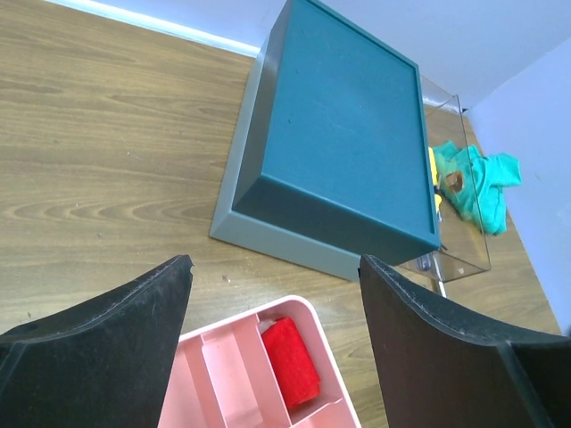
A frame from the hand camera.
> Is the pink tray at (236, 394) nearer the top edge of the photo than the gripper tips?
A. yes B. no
B.
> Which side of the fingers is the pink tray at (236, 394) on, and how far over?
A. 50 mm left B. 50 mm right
A.
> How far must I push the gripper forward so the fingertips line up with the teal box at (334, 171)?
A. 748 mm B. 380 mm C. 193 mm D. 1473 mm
C.
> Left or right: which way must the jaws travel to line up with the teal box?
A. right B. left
A.
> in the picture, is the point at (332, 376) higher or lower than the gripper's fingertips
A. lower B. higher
A.
